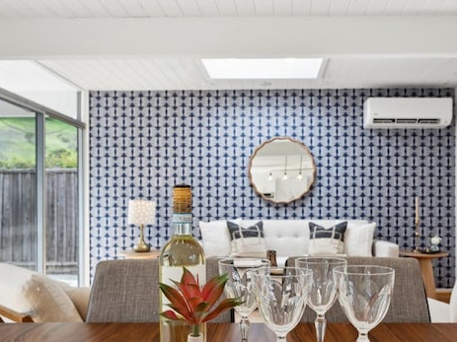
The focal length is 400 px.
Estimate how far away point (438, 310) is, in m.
2.152
